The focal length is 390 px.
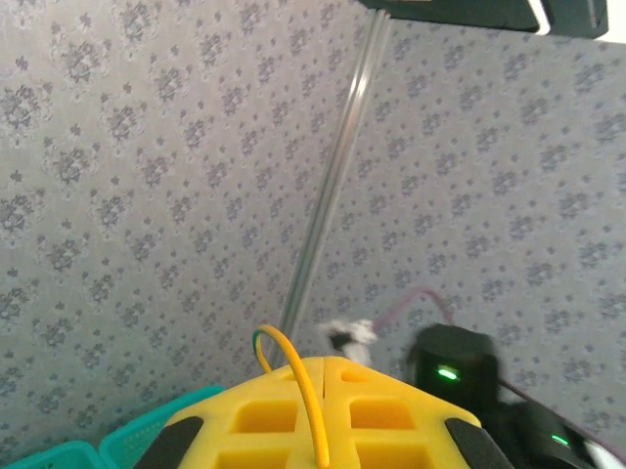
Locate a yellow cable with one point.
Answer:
(310,390)

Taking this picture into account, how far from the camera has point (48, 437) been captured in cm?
62.9

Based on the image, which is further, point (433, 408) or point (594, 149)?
point (594, 149)

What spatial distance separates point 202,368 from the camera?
86.4 cm

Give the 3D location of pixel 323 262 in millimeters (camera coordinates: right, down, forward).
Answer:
(14, 68, 966)

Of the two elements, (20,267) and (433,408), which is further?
(20,267)

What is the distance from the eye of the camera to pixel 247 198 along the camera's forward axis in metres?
0.760

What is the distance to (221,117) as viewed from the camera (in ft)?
2.092

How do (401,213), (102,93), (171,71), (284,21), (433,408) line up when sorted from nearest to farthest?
(433,408), (102,93), (171,71), (284,21), (401,213)

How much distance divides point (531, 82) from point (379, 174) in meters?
0.331

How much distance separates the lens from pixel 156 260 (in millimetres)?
655

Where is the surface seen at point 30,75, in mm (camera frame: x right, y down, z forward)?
(-323, -180, 427)

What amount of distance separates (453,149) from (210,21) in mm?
486

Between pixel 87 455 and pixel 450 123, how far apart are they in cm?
85.5

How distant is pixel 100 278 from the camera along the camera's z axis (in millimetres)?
588

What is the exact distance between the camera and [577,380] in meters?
0.651

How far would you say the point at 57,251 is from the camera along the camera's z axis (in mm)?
524

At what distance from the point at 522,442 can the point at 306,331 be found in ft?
2.459
